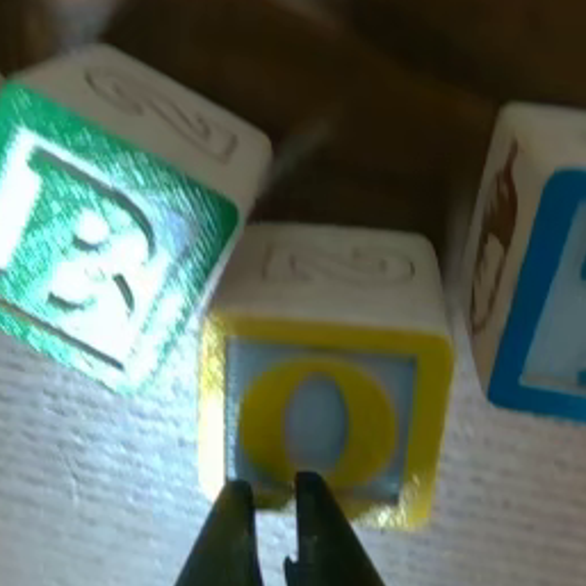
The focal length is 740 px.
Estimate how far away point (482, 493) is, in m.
0.13
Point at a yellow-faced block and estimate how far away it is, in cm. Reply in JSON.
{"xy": [324, 336], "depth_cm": 8.6}
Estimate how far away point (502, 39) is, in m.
0.10
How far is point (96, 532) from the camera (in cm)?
14.4
